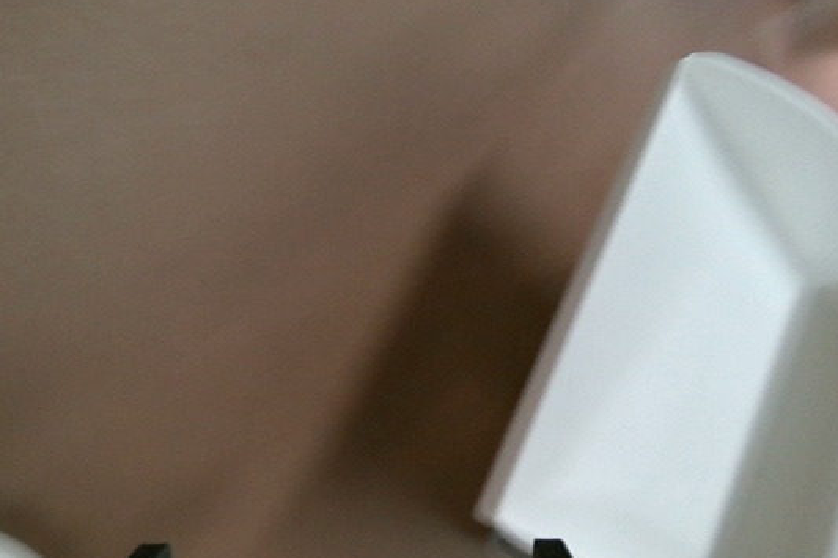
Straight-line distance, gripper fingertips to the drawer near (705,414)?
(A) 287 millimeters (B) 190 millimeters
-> (A)
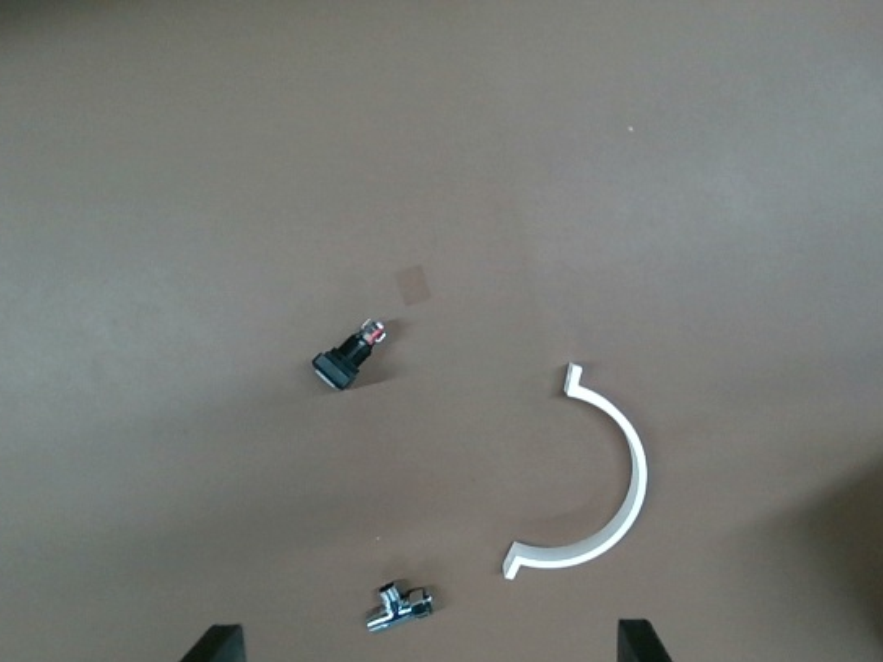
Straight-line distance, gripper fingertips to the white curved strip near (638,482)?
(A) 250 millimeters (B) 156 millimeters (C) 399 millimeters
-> (C)
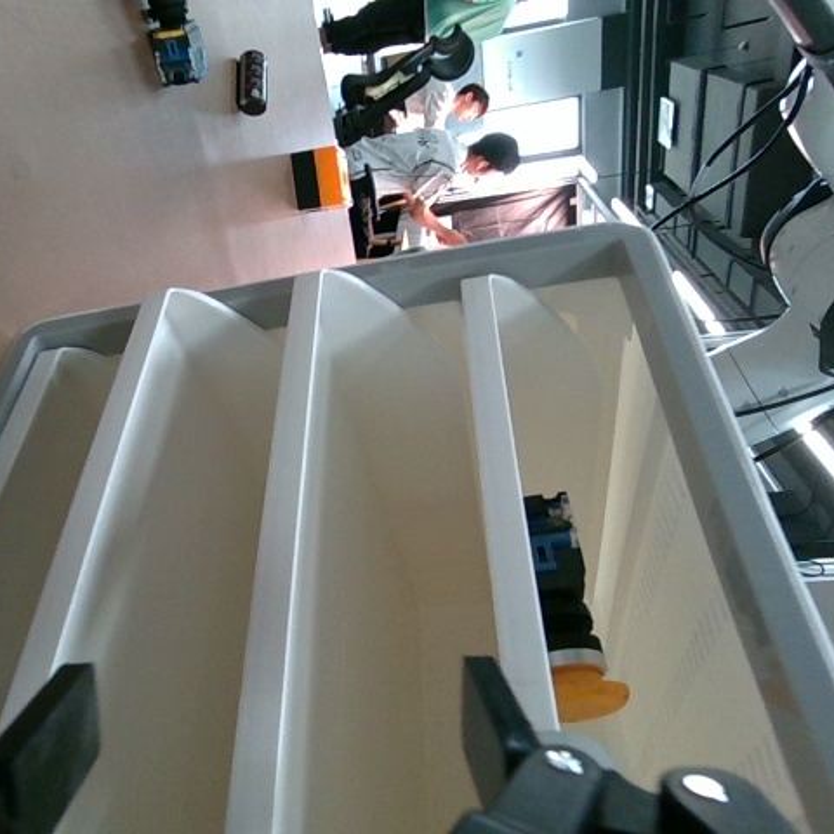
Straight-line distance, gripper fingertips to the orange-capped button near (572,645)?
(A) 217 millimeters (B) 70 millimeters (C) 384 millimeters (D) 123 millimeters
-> (D)
